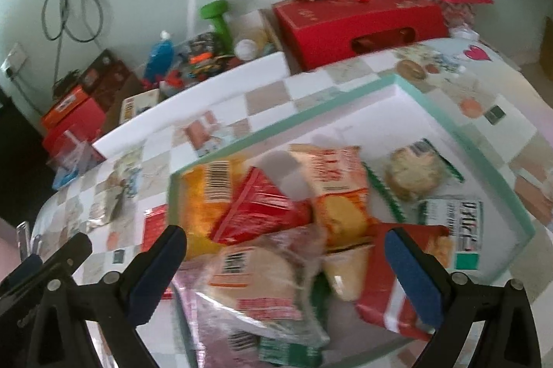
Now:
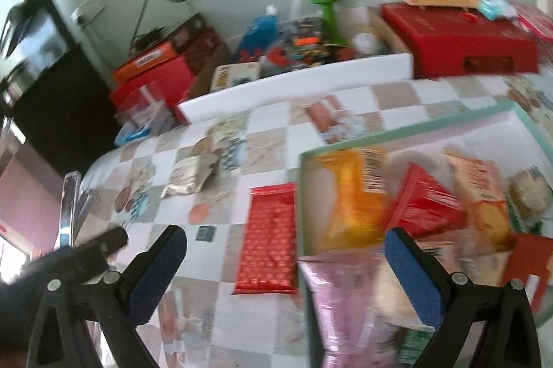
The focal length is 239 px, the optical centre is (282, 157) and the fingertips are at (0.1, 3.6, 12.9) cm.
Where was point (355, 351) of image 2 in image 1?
[215, 348]
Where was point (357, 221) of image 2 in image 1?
[201, 231]
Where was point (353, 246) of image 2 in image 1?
[203, 253]
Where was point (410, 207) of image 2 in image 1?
[238, 214]
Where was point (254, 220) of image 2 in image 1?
[147, 239]
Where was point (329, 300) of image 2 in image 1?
[187, 303]
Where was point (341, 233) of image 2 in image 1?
[192, 243]
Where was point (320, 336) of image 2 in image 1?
[191, 335]
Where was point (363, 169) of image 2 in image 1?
[206, 182]
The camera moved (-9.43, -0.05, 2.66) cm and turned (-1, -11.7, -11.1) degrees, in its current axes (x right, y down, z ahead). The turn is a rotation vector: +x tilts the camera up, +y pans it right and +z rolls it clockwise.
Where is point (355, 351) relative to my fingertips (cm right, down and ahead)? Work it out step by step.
In image 1: (215, 348)
Lens distortion: too large to triangulate
Depth by eye ≈ 10.9 cm
Right of the camera ≈ 4.6 cm
Down from the camera ≈ 12.3 cm
From the fingertips = (right, down, depth) − fingertips = (4.6, 12.3, 10.9) − (0.1, 3.6, 12.9) = (4.5, 8.7, -2.0) cm
Would closing now pinch that exact spot? no
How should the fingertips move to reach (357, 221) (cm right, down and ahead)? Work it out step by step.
In image 1: (201, 231)
Lens distortion: too large to triangulate
Depth by eye ≈ 17.2 cm
Right of the camera ≈ 5.7 cm
Down from the camera ≈ 4.9 cm
From the fingertips = (right, down, depth) − fingertips = (5.7, 4.9, 17.2) − (0.1, 3.6, 12.9) = (5.6, 1.3, 4.3) cm
Would closing now pinch that exact spot? no
